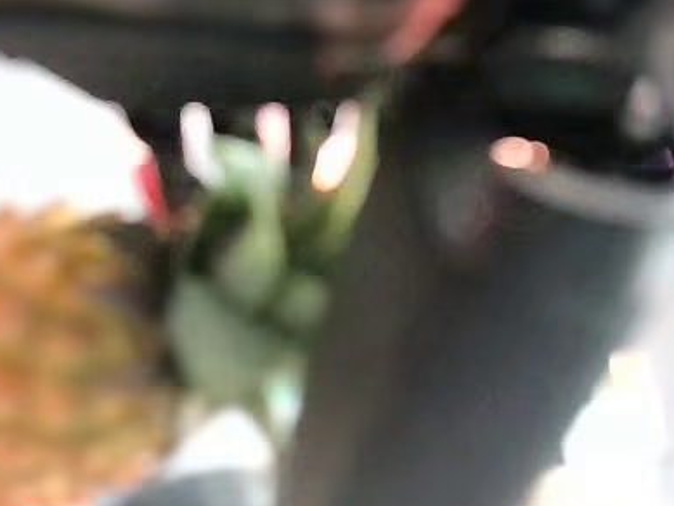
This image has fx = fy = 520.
Of point (35, 447) and point (428, 441), which sits deeper in the scene?
Answer:
Point (35, 447).
please estimate depth for point (137, 337)
Answer:
4.6 inches.
How far are point (200, 214) and point (137, 337) from each other?
Answer:
1.3 inches.
Next, the distance between point (73, 257) and point (35, 447).
Answer:
1.8 inches.
Does the gap between the lens and point (19, 493) exceed 3 inches? Return a boolean.
Answer:
True
